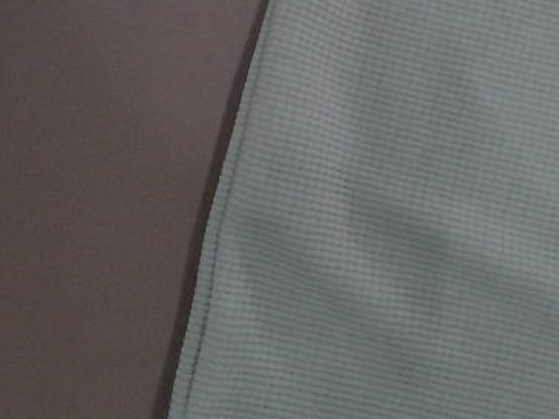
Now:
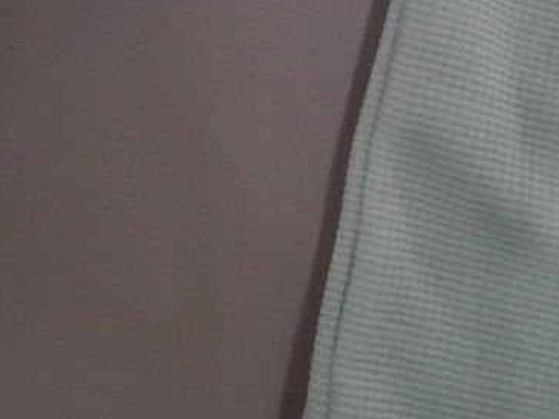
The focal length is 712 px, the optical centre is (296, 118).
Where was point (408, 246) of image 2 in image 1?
[253, 316]
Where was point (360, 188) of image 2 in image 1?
[211, 266]
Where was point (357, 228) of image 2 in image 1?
[208, 300]
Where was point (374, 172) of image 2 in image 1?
[224, 251]
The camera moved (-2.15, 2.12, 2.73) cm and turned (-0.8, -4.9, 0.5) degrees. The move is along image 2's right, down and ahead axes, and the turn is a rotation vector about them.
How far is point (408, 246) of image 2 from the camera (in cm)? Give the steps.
In image 1: (253, 316)
Lens distortion: small
Corrected for the turn = (253, 316) rotated by (0.8, 4.9, -0.5) degrees = (316, 305)
Parallax in x = 316 − 408 = -92 px
Pixels from centre = 316 − 296 = 20 px
Depth = (focal length × move right − pixels from centre × move ahead) / parallax = (712 × (-2.15) − 20 × 2.73) / (-92) = (-1530.8 − 54.6) / (-92) = -1585.4 / (-92) = 17.2 cm
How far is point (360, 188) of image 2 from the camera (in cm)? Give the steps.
In image 1: (211, 266)
Lens distortion: small
Corrected for the turn = (211, 266) rotated by (0.8, 4.9, -0.5) degrees = (274, 255)
Parallax in x = 274 − 360 = -86 px
Pixels from centre = 274 − 296 = -22 px
Depth = (focal length × move right − pixels from centre × move ahead) / parallax = (712 × (-2.15) − (-22) × 2.73) / (-86) = (-1530.8 − (-60.06)) / (-86) = -1470.74 / (-86) = 17.1 cm
